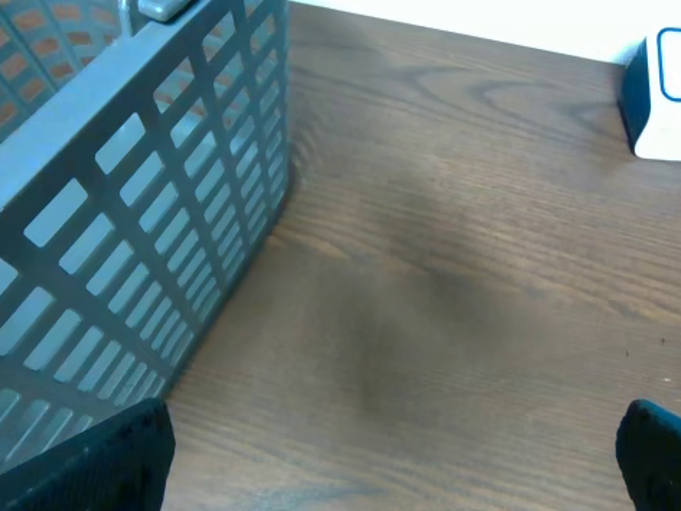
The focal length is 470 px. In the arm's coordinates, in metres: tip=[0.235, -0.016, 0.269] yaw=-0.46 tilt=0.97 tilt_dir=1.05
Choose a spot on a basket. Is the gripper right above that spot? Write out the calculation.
Basket: pixel (120, 202)
Spot straight below the gripper: (354, 494)
Gap right in the picture ≈ -0.108 m
Gap up in the picture ≈ 0.098 m
Picture right, in the arm's axes = (cos(yaw), sin(yaw)) = (cos(-0.46), sin(-0.46)) = (0.896, -0.444)
Picture up, in the arm's axes = (-sin(yaw), cos(yaw)) = (0.444, 0.896)
Move = gap right × picture right + gap up × picture up = -0.108 × (0.896, -0.444) + 0.098 × (0.444, 0.896) = (-0.053, 0.136) m
Target = tip + move = (0.235, -0.016) + (-0.053, 0.136) = (0.182, 0.120) m
Length of the move = √((-0.053)² + 0.136²) = 0.146 m
Lined up (within 0.02 m)? 0.146 ≥ 0.02, so no
